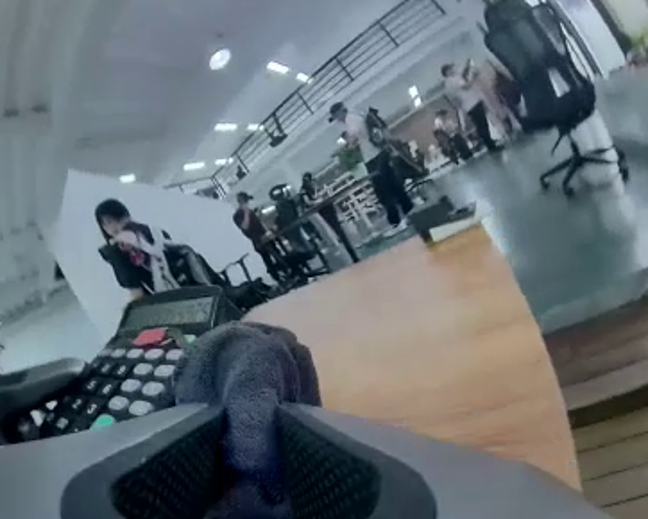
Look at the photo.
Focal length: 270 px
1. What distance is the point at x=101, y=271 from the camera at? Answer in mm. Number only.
2740
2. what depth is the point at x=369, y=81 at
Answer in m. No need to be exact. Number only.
5.33
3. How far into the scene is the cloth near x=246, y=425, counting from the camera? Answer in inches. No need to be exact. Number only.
3
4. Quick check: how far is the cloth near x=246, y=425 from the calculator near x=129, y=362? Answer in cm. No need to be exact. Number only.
12
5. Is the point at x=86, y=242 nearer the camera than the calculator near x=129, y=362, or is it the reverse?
calculator near x=129, y=362
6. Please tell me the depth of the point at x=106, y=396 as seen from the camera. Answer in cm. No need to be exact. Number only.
12
